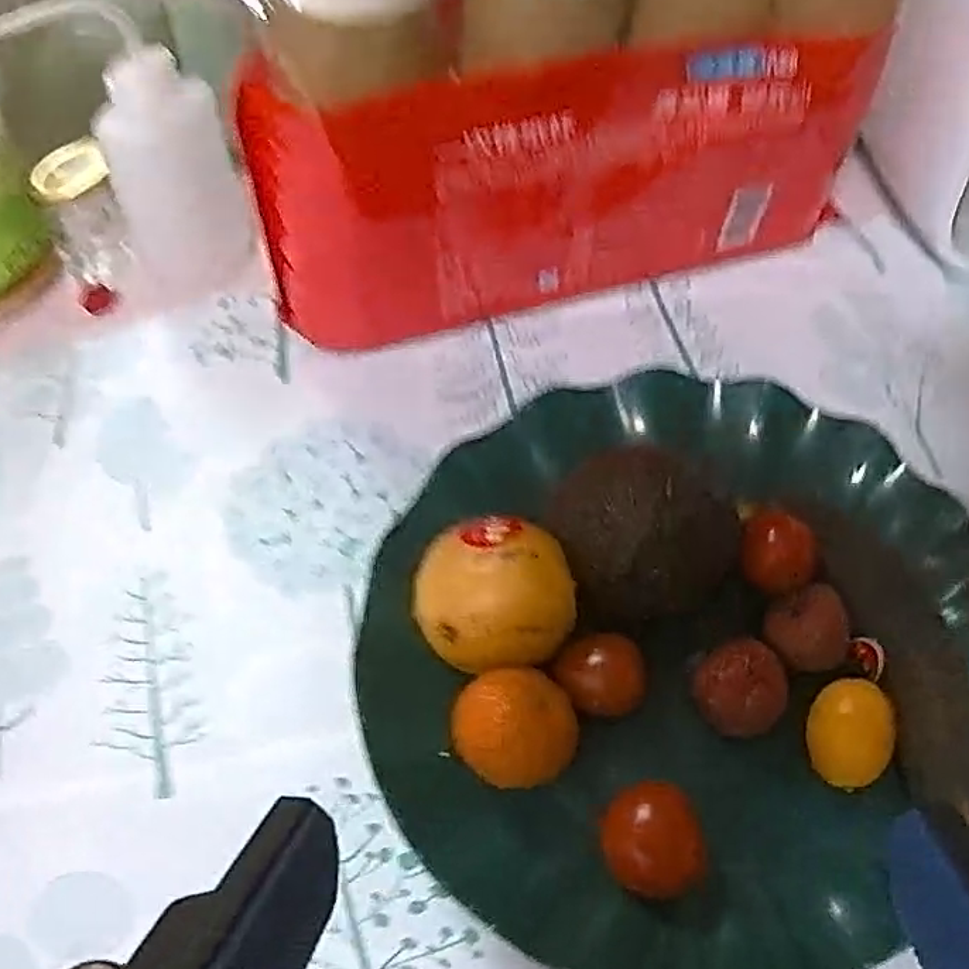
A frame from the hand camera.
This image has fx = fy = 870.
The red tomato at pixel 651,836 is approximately 0.030 m in width.
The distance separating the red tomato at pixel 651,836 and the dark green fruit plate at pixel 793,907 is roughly 0.057 m.
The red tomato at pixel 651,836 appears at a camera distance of 0.259 m.
